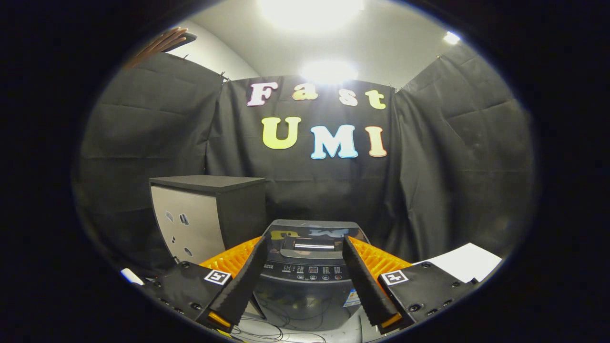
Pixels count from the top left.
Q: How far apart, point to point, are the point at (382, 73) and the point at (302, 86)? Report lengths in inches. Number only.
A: 74.7
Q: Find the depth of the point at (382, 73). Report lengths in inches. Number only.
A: 74.6
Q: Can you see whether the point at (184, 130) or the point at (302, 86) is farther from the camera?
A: point at (302, 86)
